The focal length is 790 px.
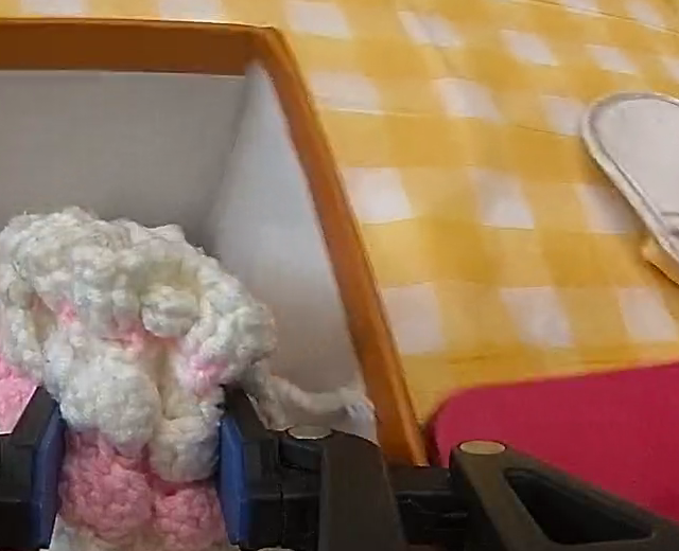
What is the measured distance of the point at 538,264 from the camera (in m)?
0.328

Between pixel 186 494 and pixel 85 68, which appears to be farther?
pixel 85 68

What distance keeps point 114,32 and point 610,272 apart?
0.803ft

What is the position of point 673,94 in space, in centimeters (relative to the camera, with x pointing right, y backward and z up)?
(20.7, -44.3, 10.2)

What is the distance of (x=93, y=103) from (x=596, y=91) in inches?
12.19

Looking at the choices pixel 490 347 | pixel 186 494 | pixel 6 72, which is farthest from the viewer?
pixel 490 347

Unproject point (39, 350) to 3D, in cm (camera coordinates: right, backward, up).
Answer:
(-4.9, -12.3, -1.3)

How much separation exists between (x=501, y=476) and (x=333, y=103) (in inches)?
10.62

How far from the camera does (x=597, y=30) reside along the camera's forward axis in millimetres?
456

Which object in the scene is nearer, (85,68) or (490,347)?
(85,68)

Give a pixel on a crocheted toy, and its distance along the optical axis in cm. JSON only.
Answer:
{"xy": [132, 354], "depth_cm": 12.0}

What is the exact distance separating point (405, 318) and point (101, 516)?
18.5cm

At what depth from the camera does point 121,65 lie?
183mm

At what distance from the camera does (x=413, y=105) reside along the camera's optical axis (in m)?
0.357

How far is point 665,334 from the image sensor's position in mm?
329

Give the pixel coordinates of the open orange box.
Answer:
(330,191)

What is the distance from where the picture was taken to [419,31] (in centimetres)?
39.4

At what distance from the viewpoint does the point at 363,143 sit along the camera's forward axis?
0.332 m

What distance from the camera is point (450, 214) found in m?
0.326
